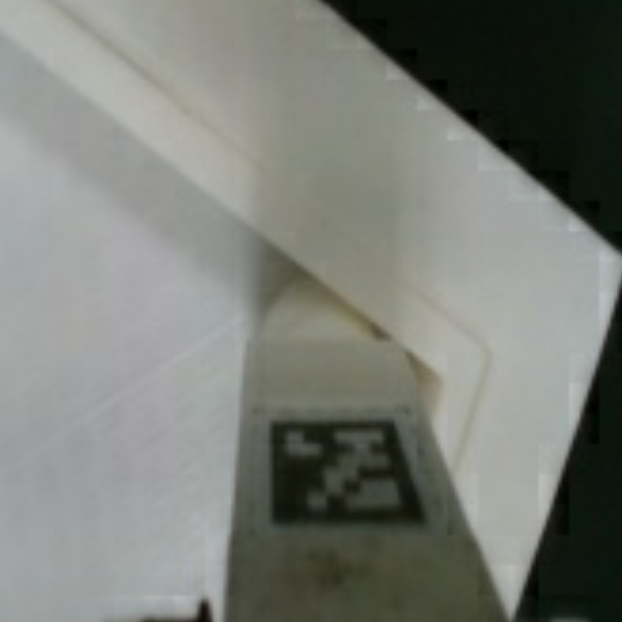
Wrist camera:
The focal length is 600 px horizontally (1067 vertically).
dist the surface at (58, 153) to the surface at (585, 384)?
Just about 118 millimetres.
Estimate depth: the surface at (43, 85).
Roughly 134 millimetres.
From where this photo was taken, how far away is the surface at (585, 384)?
122 millimetres.
